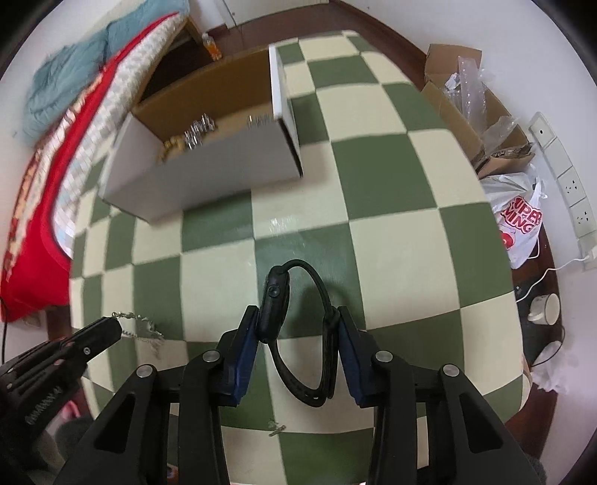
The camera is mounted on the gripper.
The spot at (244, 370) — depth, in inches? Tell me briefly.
From where the picture was taken, the spot at (244, 370) is about 3.1 in away.
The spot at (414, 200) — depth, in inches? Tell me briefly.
From where the picture was taken, the spot at (414, 200) is about 6.3 in away.
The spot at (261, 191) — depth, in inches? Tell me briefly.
From where the picture was taken, the spot at (261, 191) is about 7.4 in away.
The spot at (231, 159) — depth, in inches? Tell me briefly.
From where the picture was taken, the spot at (231, 159) is about 5.8 in away.
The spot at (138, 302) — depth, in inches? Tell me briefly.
From where the picture was taken, the spot at (138, 302) is about 7.7 in away.
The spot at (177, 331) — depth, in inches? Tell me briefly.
From where the picture was taken, the spot at (177, 331) is about 7.0 in away.
